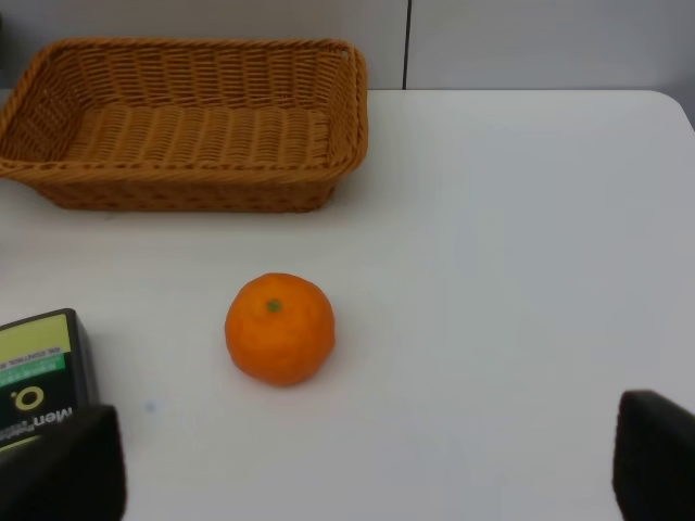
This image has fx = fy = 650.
Could you estimate how far the dark flat bottle at (38, 375) is from the camera in centimetres? 40.4
Could you estimate how far the tangerine at (279, 329) is from the camera in centimetres? 40.2
Could you estimate how far the light tan basket at (186, 185) is from the camera in centimetres? 50.9
Could you estimate how far the spot at (520, 403) is from the camera in centimetres? 43.0
